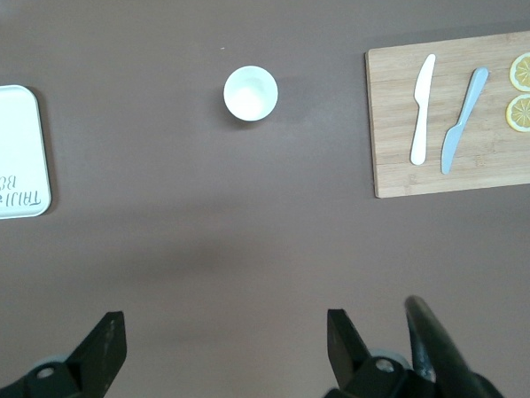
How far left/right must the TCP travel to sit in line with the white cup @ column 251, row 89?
1.9 centimeters to the right
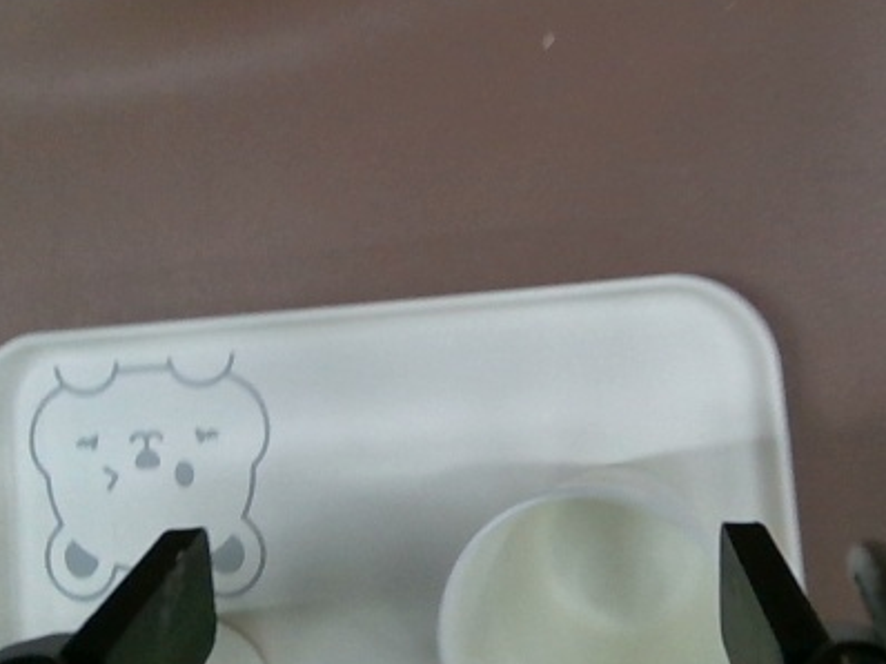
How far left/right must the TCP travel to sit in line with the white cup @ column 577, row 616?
3.1 centimeters to the right
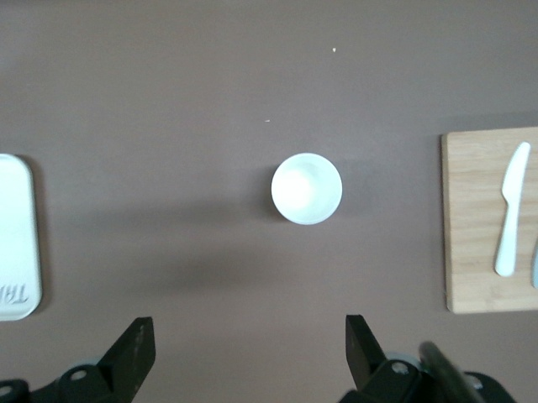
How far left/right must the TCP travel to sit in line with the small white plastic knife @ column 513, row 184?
32.4 centimeters to the right
